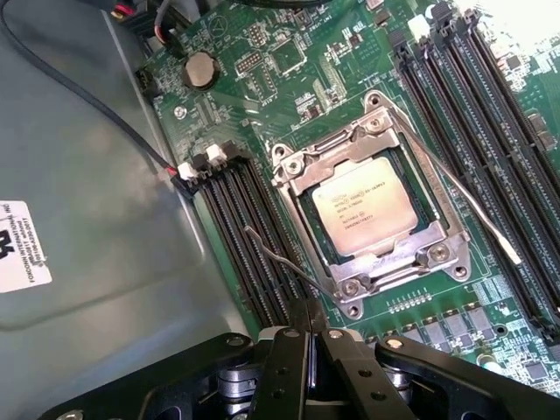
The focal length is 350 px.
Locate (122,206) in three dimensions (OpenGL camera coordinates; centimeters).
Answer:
(-7.3, 0.3, -16.1)

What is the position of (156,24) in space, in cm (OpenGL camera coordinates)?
(-6.6, 10.1, -18.2)

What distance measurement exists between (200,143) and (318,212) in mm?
84

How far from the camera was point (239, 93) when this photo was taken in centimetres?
19.9

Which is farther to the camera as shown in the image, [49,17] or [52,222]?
[49,17]

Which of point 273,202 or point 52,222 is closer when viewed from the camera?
point 52,222

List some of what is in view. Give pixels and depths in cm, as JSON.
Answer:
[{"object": "single green board", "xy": [263, 52], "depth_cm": 19.3}]

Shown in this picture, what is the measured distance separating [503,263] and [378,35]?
0.413ft

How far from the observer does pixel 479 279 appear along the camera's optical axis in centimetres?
16.2

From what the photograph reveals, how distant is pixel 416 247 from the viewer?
164mm

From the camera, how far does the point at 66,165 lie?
14.2cm

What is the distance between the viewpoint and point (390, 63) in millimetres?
171

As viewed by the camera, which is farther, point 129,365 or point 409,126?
point 409,126

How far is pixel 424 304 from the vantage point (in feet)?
0.56

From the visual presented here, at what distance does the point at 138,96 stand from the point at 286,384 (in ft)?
0.64

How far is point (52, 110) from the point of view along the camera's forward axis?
0.15 metres

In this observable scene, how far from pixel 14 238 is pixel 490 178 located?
18.9cm

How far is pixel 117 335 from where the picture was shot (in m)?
0.13
